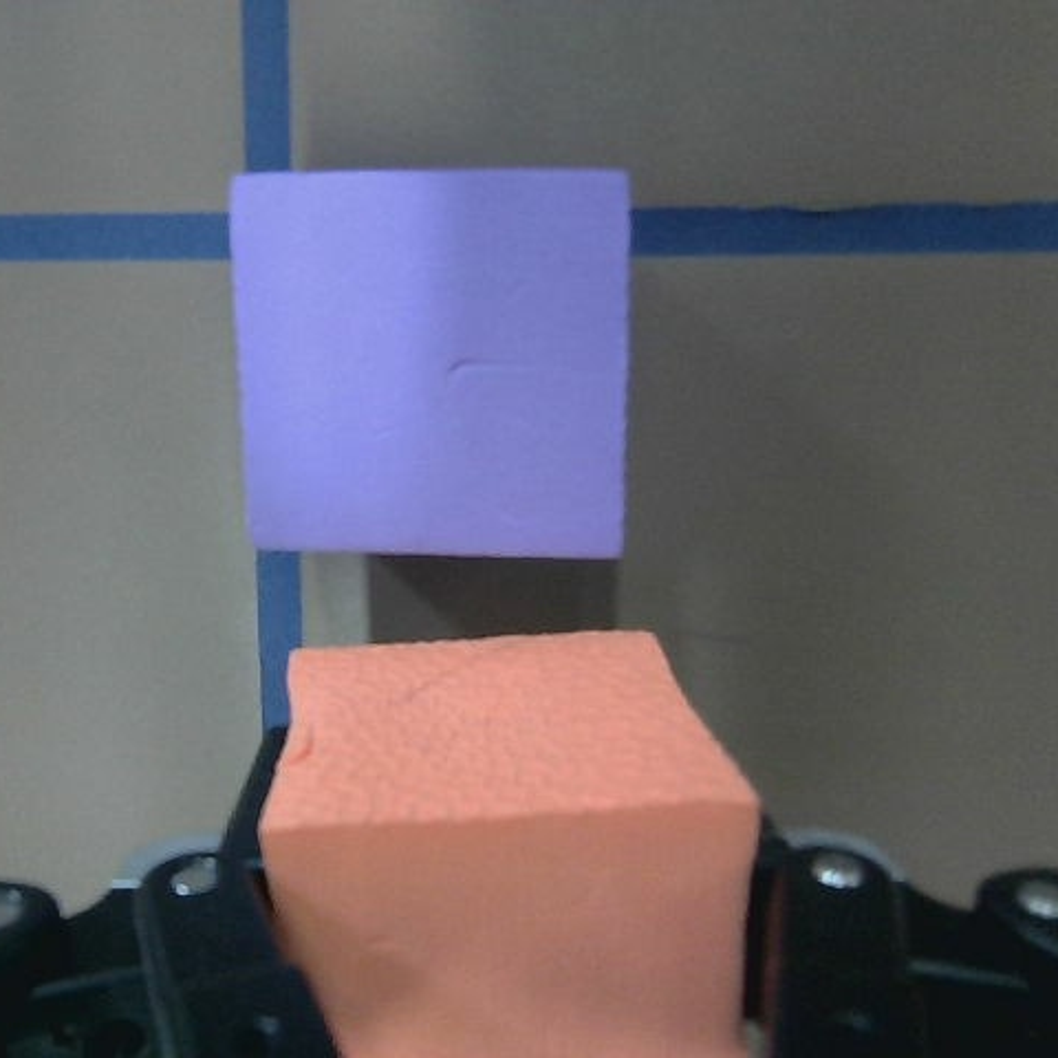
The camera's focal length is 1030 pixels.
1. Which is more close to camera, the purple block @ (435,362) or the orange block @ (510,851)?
orange block
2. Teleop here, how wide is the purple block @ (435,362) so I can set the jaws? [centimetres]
6.0
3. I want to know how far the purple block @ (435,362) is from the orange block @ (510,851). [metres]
0.077
